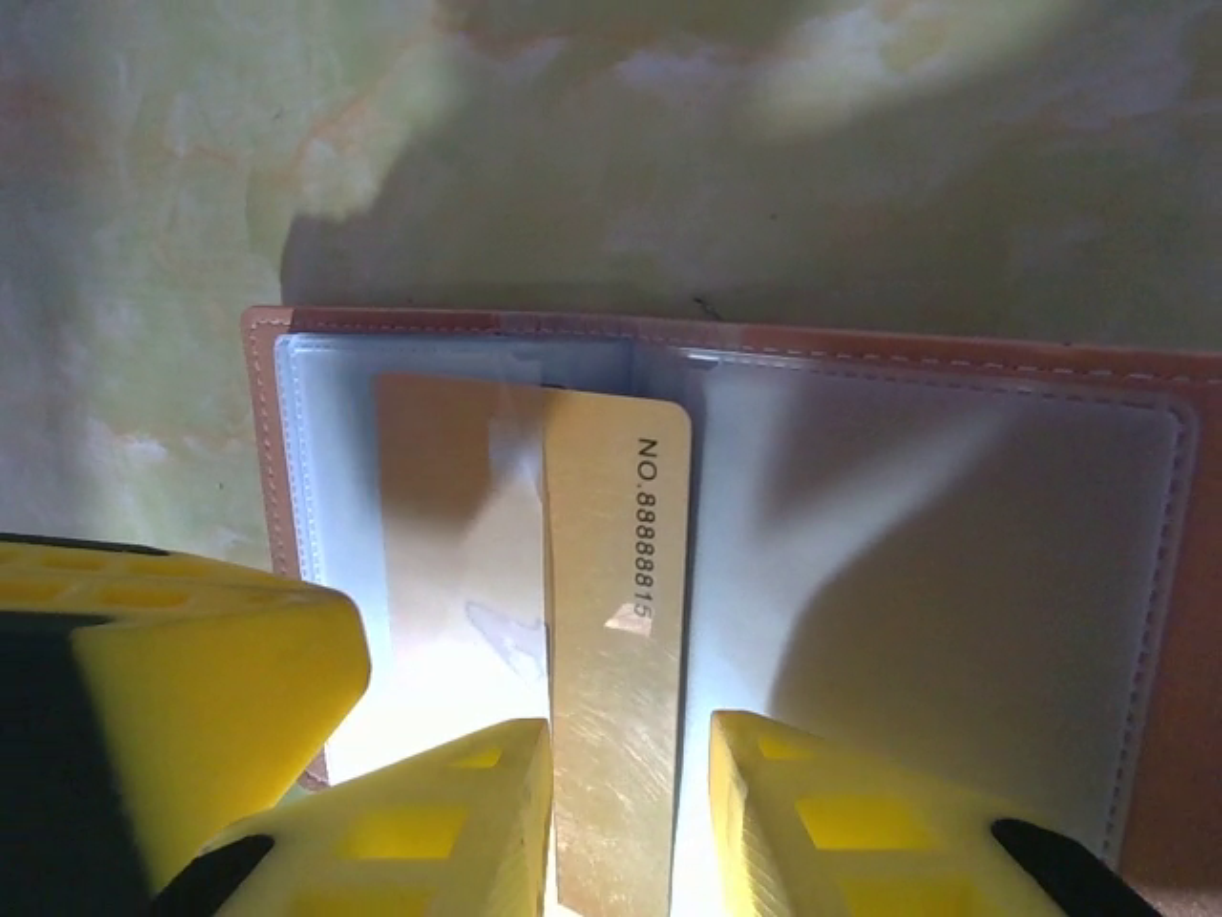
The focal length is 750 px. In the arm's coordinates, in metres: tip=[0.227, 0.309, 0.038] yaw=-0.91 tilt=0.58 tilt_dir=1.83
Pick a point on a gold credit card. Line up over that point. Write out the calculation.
Gold credit card: at (613, 631)
Spot straight below the gripper: (673, 706)
Error right in the image ≈ -0.009 m
Error up in the image ≈ 0.010 m
Image right, in the arm's axes = (cos(yaw), sin(yaw)) = (cos(-0.91), sin(-0.91)) = (0.614, -0.790)
Image up, in the arm's axes = (-sin(yaw), cos(yaw)) = (0.790, 0.614)
Move = error right × image right + error up × image up = -0.009 × (0.614, -0.790) + 0.010 × (0.790, 0.614) = (0.002, 0.013) m
New position = tip + move = (0.227, 0.309) + (0.002, 0.013) = (0.229, 0.322) m
Length of the move = √(0.002² + 0.013²) = 0.013 m
Lined up to begin with (within 0.02 m)? 0.013 < 0.02, so yes
